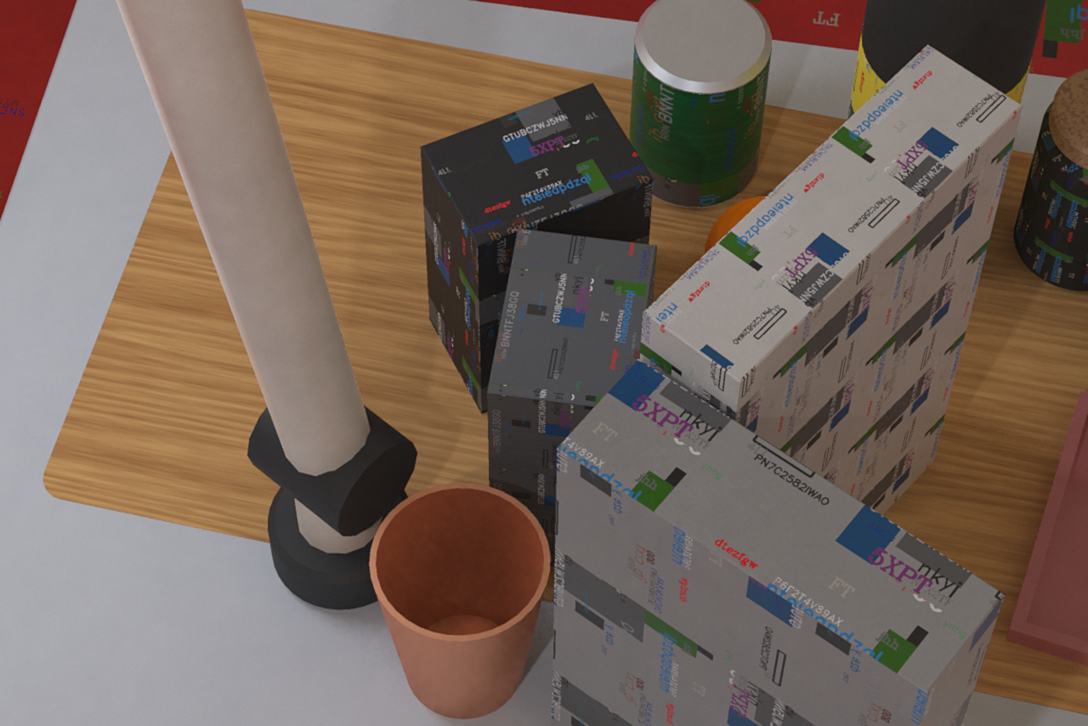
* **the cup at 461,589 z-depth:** 132 centimeters
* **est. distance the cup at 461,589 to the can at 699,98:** 29 centimeters
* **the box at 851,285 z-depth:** 110 centimeters
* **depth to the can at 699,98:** 140 centimeters
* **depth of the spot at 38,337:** 143 centimeters
